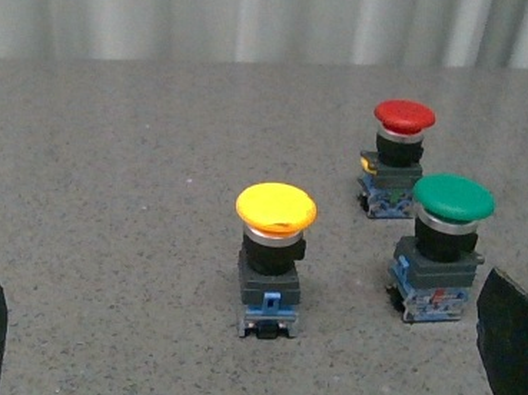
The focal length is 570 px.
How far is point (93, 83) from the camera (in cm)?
63.1
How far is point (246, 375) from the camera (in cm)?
27.5
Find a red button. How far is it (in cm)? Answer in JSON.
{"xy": [401, 116], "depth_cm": 36.3}
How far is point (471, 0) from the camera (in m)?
0.657
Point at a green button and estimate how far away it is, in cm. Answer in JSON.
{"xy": [452, 196], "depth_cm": 27.9}
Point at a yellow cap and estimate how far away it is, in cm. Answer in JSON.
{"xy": [276, 209], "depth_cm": 27.2}
